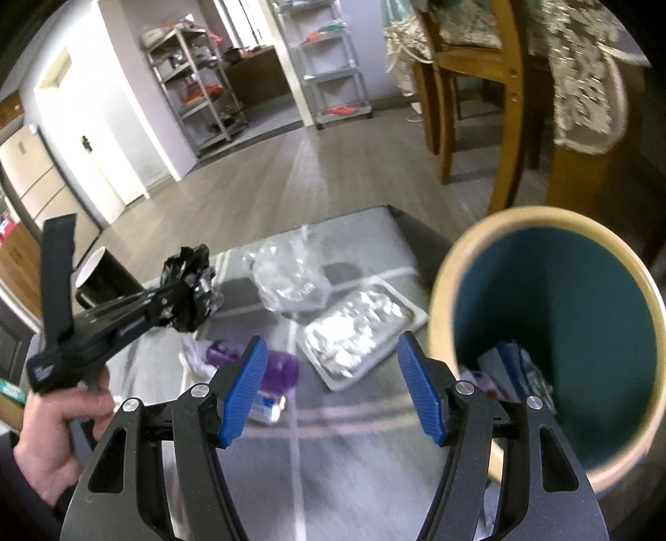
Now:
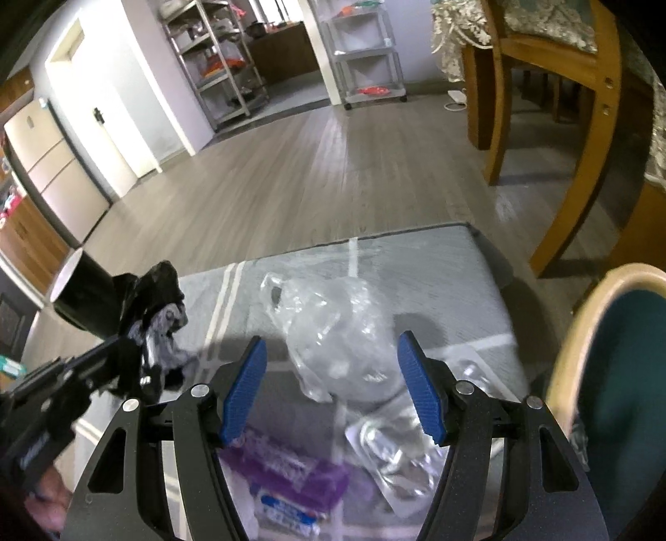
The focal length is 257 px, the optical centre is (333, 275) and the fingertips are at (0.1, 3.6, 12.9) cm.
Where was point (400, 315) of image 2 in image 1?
[332, 264]
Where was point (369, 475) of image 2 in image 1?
[312, 366]
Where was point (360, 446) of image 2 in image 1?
[305, 345]
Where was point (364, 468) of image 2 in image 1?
[308, 361]
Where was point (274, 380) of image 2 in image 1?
[250, 317]
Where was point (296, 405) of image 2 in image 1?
[265, 328]
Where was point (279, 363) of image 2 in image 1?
[254, 305]
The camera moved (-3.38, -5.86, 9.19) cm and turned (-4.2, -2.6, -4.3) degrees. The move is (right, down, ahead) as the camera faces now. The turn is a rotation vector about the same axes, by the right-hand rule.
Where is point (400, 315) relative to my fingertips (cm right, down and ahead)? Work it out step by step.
Same point in image 1: (332, 264)
Lens distortion: small
Without the rotation = (332, 264) rotated by (4.2, 2.6, 4.3) degrees = (345, 245)
Shift in y = 245 − 315 = -70 px
Pixels from centre = 245 − 275 = -30 px
Depth = (focal length × move down − pixels from centre × move ahead) ÷ shift = (257 × (-5.86) − (-30) × 9.19) ÷ (-70) = (-1506.02 − (-275.7)) ÷ (-70) = -1230.32 ÷ (-70) = 17.6 cm
Right of the camera = (x − centre x) × depth ÷ focal length = (400 − 333) × 17.6 ÷ 257 = 4.6 cm
Down from the camera = (y − centre y) × depth ÷ focal length = (315 − 275) × 17.6 ÷ 257 = 2.7 cm
Offset = (right, down, depth) − fingertips = (4.6, 2.7, 17.6) − (0.1, 3.6, 12.9) = (4.5, -0.9, 4.7) cm
Between the fingers? no
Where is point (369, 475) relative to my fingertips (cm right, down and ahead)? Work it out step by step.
Same point in image 1: (312, 366)
Lens distortion: too large to triangulate
Depth ≈ 11.5 cm
Right of the camera ≈ 2.1 cm
Down from the camera ≈ 11.7 cm
Offset = (right, down, depth) − fingertips = (2.1, 11.7, 11.5) − (0.1, 3.6, 12.9) = (2.0, 8.1, -1.4) cm
Between the fingers? no
